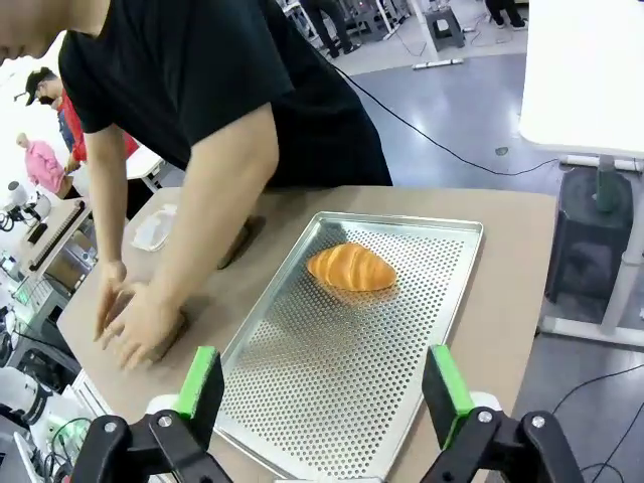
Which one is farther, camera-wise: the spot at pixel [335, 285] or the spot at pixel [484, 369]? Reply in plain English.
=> The spot at pixel [335, 285] is more distant.
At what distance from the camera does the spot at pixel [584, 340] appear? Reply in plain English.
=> Looks like 1060 millimeters.
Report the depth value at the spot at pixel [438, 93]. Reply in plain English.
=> 2573 millimeters or so.
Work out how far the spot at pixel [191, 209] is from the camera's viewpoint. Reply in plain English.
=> Its depth is about 452 millimeters.
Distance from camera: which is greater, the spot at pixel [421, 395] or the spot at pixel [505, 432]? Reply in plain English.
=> The spot at pixel [421, 395] is further.
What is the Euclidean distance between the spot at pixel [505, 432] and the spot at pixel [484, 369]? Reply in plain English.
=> About 308 millimeters.
